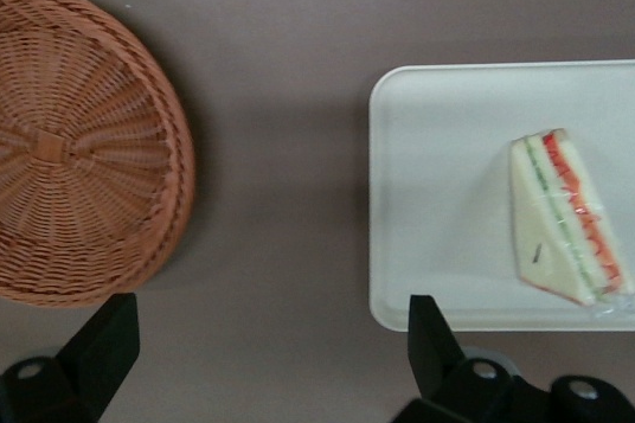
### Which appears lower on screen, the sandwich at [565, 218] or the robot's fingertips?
The robot's fingertips

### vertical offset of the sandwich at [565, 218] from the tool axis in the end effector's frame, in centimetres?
Down by 3.5 cm

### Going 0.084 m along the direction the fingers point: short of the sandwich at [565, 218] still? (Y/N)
Y

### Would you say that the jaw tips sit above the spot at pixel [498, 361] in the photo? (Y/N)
Y

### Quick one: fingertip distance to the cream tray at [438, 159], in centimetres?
29.8 cm

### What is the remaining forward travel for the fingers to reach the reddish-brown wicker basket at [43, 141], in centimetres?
27.9 cm

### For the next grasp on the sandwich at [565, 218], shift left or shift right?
Right

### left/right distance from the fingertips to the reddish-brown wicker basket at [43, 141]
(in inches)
Left by 9.5 in

